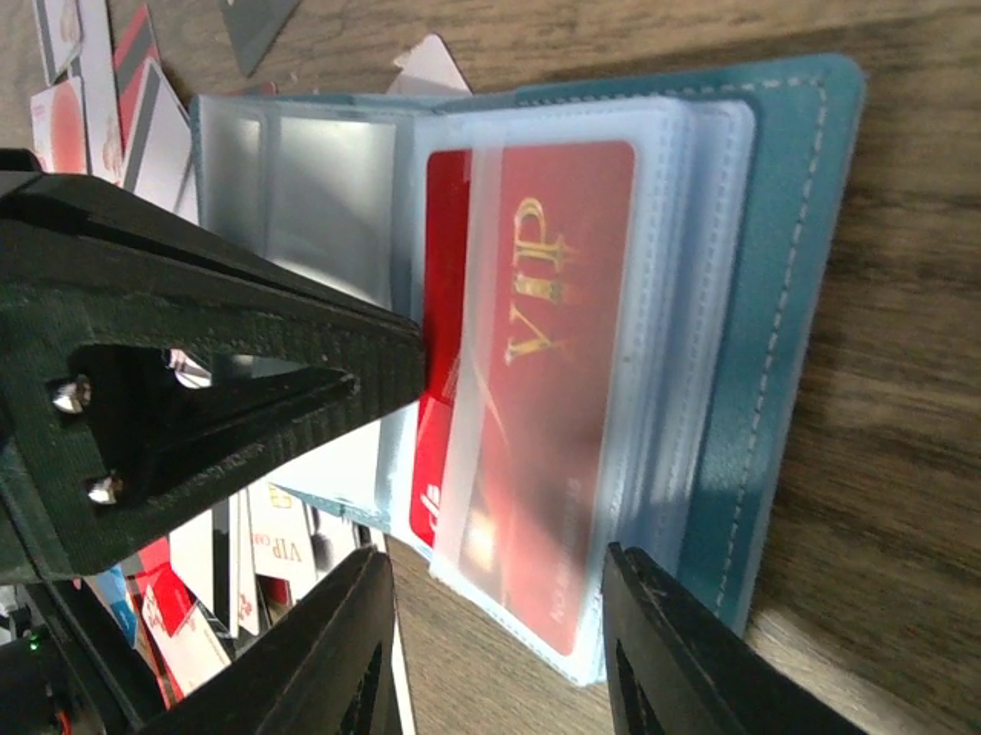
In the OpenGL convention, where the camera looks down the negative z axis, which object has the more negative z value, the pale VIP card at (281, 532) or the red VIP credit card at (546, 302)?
The pale VIP card.
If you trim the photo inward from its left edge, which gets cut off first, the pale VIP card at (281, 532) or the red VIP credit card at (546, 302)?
The pale VIP card.
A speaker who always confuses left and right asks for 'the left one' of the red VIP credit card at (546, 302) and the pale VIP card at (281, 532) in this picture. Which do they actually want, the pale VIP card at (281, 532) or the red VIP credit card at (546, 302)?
The red VIP credit card.
